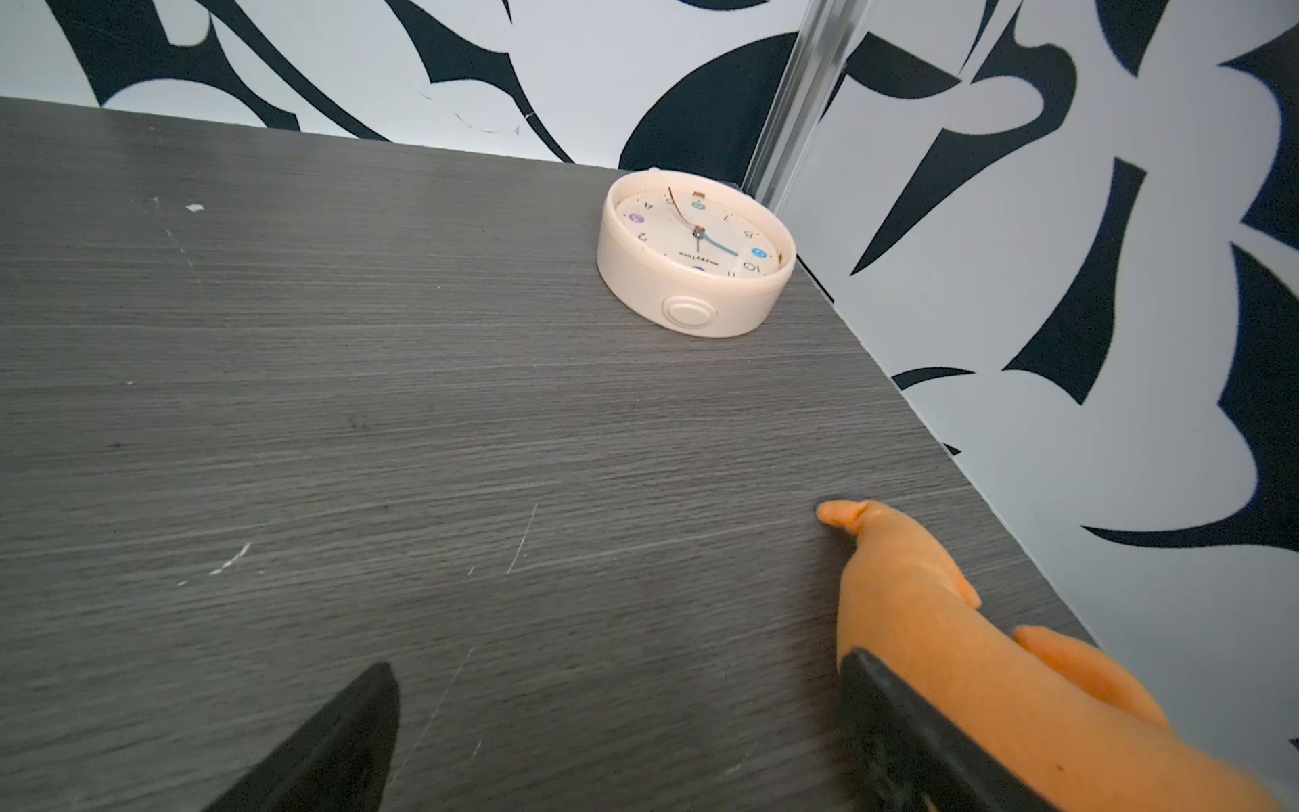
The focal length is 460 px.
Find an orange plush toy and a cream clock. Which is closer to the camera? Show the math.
Orange plush toy: pixel (1035, 695), depth ~ 11.0 cm
Cream clock: pixel (697, 252), depth ~ 26.6 cm
Comparison: 11.0 < 26.6
Answer: orange plush toy
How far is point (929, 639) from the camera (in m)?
0.13
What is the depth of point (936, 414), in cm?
33.3
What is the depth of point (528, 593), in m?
0.16
